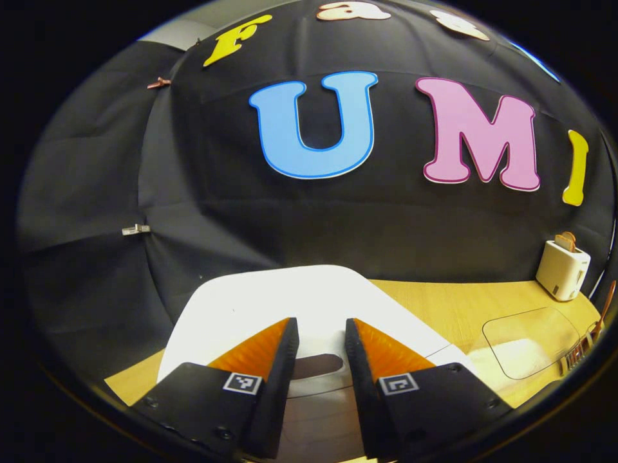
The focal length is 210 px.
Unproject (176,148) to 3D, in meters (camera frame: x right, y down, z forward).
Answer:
(-0.473, -0.333, 0.559)

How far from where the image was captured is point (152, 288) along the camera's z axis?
52.9 centimetres

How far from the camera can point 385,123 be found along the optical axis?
36.7cm

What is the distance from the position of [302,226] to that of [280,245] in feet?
0.384

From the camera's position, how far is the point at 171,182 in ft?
1.934

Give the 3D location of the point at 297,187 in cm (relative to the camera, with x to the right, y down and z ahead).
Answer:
(-2.9, -12.6, 50.7)

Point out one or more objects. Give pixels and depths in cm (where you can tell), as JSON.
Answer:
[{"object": "spoon", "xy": [606, 305]}, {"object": "rice cooker", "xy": [297, 299]}, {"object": "toaster", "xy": [562, 269]}, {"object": "button", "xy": [317, 365]}, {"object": "chopstick holder", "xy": [577, 354]}, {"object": "wooden table", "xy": [445, 305], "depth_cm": 45.3}]

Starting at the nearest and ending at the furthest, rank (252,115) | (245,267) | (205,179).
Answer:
1. (252,115)
2. (205,179)
3. (245,267)

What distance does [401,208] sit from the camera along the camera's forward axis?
45.2cm

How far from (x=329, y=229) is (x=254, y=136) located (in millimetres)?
351

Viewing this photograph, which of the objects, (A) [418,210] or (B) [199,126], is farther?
(B) [199,126]

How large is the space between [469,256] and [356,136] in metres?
0.472

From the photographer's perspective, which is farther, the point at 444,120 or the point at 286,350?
the point at 444,120

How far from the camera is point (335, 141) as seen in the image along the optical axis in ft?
1.374

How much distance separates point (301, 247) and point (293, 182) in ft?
0.758

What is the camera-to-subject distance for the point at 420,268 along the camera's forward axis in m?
0.523

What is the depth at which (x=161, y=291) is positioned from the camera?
571 millimetres

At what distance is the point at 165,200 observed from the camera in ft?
1.939
